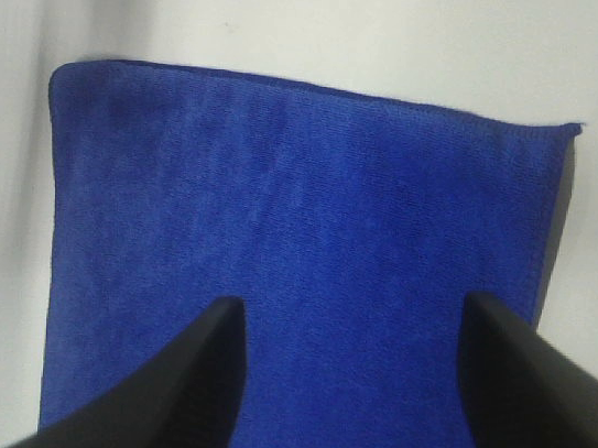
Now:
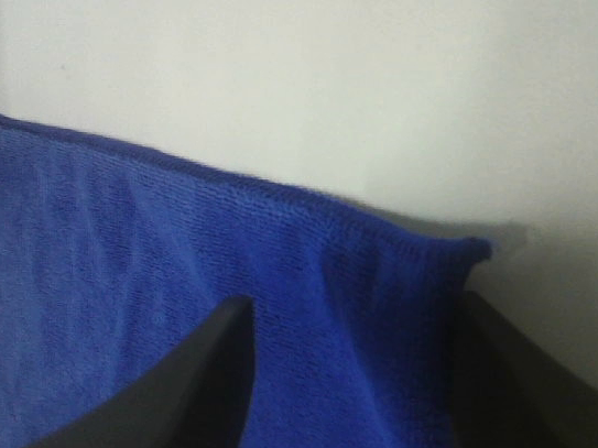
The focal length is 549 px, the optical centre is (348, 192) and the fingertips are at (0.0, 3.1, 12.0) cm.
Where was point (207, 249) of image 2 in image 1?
[358, 144]
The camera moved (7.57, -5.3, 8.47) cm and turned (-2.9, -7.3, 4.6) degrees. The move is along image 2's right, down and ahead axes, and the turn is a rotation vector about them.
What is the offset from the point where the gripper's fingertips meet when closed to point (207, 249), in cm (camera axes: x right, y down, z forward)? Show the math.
In image 1: (358, 144)
Lens distortion: small
Corrected for the turn = (358, 144) rotated by (2.9, 7.3, -4.6) degrees = (424, 112)
Parallax in x = 424 − 207 = 217 px
Pixels from centre = 424 − 348 = 76 px
Depth = (focal length × move right − pixels from centre × move ahead) ÷ parallax = (549 × 7.57 − 76 × 8.47) ÷ 217 = (4155.93 − 643.72) ÷ 217 = 3512.21 ÷ 217 = 16.2 cm
Right of the camera = (x − centre x) × depth ÷ focal length = (207 − 348) × 16.2 ÷ 549 = -4.2 cm
Down from the camera = (y − centre y) × depth ÷ focal length = (249 − 192) × 16.2 ÷ 549 = 1.7 cm
Offset = (right, down, depth) − fingertips = (-4.2, 1.7, 16.2) − (0.0, 3.1, 12.0) = (-4.2, -1.4, 4.2) cm
Between the fingers? no
